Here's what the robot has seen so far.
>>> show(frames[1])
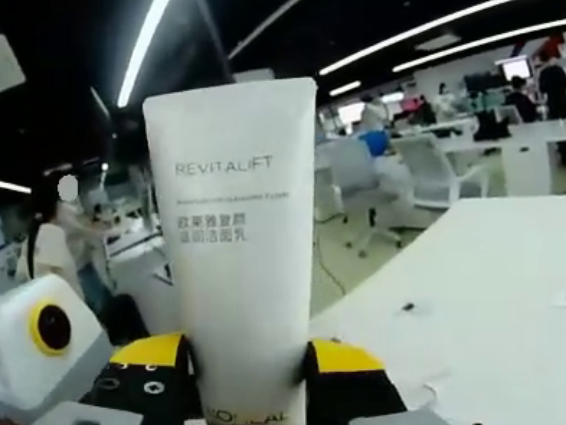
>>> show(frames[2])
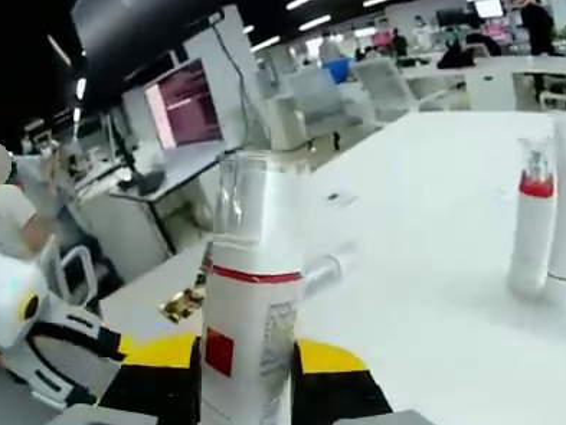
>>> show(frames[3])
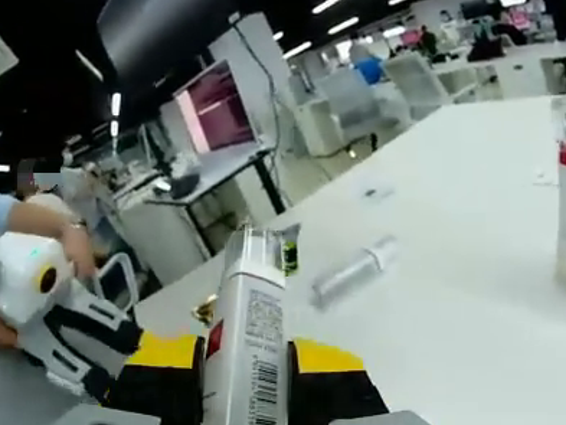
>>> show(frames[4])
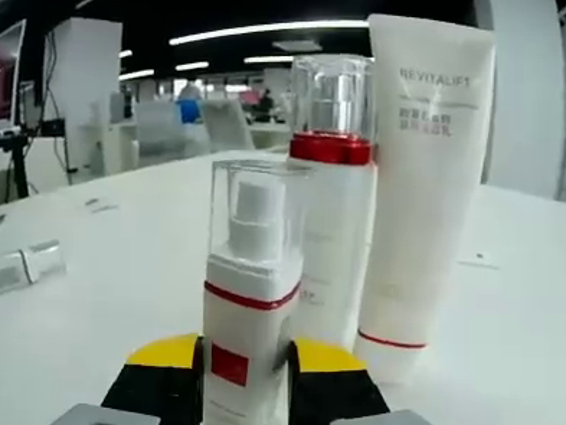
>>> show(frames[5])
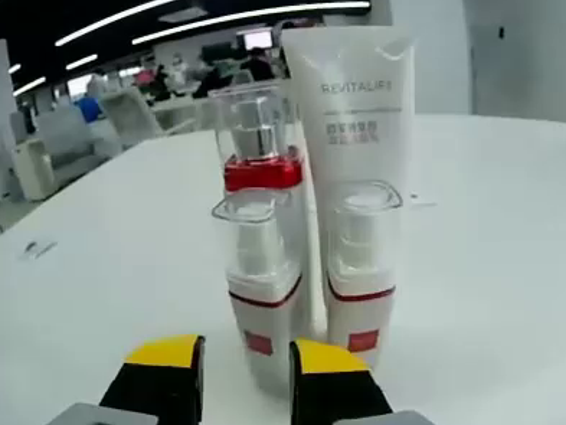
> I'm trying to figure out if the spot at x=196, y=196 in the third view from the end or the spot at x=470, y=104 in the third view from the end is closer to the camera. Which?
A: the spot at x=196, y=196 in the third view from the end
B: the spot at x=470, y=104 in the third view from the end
A: the spot at x=196, y=196 in the third view from the end
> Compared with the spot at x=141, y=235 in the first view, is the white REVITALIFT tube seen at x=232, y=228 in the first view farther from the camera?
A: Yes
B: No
B: No
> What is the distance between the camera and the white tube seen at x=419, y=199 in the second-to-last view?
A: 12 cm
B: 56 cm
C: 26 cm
A: 12 cm
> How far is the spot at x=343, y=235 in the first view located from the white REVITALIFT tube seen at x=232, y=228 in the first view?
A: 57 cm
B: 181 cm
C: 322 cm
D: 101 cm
C: 322 cm
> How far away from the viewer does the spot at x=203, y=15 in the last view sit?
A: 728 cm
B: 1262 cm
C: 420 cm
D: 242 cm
C: 420 cm
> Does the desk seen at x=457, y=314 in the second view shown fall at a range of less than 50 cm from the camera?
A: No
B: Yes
B: Yes
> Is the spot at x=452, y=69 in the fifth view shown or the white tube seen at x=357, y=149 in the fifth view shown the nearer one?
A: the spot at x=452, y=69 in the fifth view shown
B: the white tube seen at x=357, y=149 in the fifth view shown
B: the white tube seen at x=357, y=149 in the fifth view shown
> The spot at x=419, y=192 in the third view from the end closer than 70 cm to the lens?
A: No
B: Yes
B: Yes
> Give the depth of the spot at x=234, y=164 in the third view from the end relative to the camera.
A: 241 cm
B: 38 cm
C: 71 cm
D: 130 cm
C: 71 cm
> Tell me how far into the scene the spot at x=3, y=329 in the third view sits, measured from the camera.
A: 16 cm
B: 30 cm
A: 16 cm
